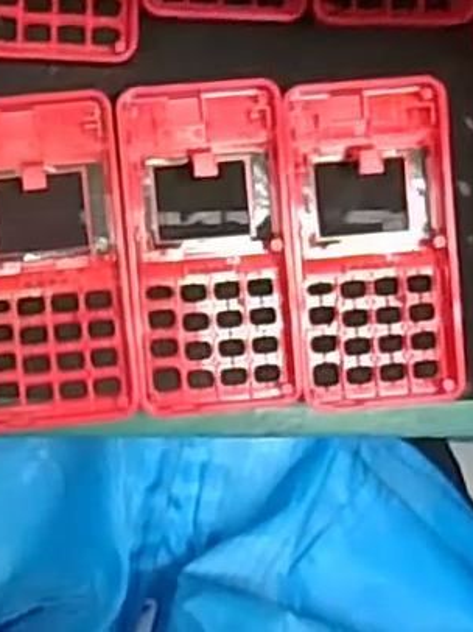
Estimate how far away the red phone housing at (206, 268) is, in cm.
38.1
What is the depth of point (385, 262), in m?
0.377
